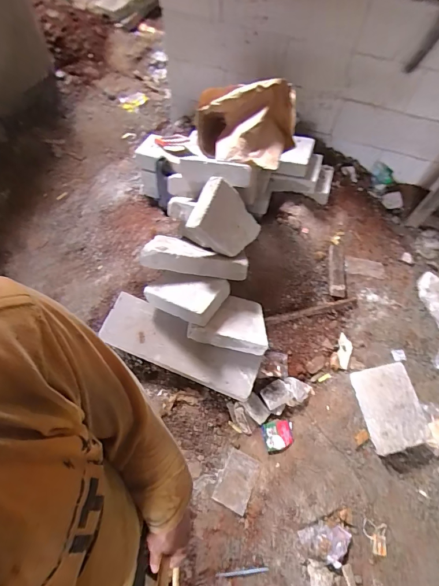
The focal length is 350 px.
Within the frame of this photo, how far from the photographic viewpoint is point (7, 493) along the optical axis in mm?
204

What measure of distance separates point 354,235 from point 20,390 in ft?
5.501

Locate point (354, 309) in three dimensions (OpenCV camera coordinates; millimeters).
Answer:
(585, 71, 1509)

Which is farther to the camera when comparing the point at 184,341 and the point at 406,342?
the point at 406,342

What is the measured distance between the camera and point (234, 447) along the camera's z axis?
4.119ft

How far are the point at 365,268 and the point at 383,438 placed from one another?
72.8 cm

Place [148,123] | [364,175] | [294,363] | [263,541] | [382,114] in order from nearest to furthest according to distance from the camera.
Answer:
[263,541] → [294,363] → [382,114] → [364,175] → [148,123]

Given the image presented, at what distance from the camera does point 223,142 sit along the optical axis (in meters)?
1.227

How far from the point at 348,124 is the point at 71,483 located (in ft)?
6.067

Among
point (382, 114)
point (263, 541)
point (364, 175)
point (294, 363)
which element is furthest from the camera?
point (364, 175)

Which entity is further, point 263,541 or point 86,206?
point 86,206

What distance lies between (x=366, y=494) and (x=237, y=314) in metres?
0.775

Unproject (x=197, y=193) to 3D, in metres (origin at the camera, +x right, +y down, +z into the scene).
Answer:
(-0.083, -0.370, 1.293)

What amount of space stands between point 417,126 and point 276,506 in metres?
1.676

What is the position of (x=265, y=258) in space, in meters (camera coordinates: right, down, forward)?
(0.198, -0.146, 1.483)

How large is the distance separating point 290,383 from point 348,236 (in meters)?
0.768

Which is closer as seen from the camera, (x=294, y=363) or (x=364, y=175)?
(x=294, y=363)

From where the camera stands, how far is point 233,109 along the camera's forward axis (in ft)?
4.025

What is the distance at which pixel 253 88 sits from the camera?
3.886 ft

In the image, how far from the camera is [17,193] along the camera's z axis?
5.847ft

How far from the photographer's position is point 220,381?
4.070ft

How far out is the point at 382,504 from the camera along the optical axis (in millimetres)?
1212

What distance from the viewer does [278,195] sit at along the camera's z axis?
63.89 inches
